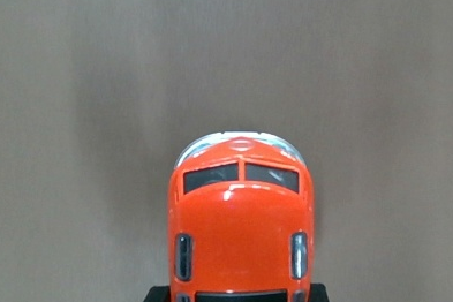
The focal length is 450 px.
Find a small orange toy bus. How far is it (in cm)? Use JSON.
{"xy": [241, 193], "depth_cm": 12.8}
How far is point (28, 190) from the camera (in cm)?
17.3
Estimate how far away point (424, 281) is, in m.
0.193
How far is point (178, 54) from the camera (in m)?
0.175
